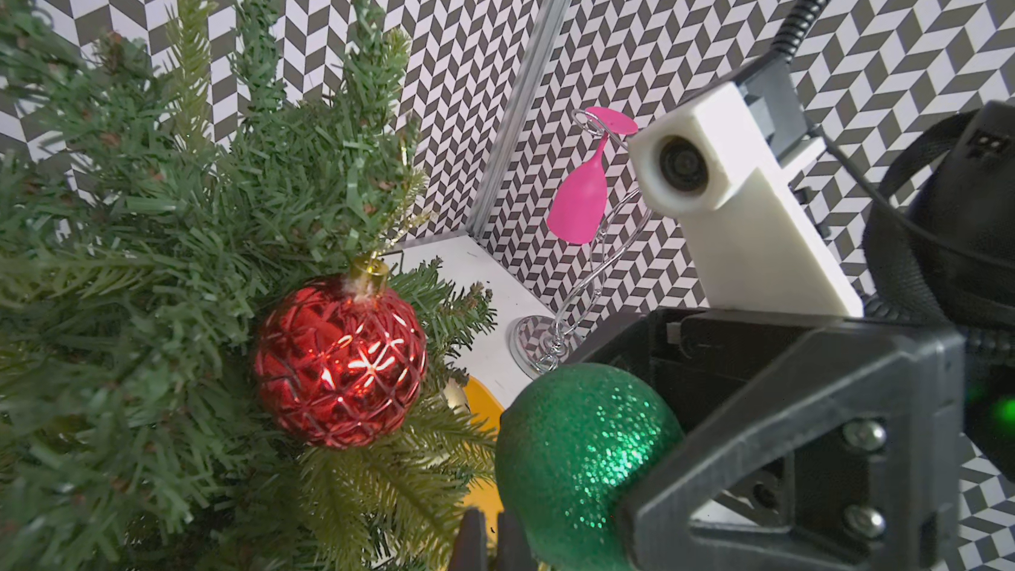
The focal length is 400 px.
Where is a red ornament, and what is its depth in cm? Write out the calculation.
Position in the image: (340, 366)
Opposite edges: (304, 287), (378, 436)
Apparent size = sqrt((378 - 304)**2 + (436 - 287)**2) = 166 px
Physical size ~ 4.8 cm
Depth = focal length * physical size / apparent size = 400 * 4.8 / 166 = 11.6 cm
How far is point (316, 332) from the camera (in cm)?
11.2
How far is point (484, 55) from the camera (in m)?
0.67
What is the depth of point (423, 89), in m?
0.62
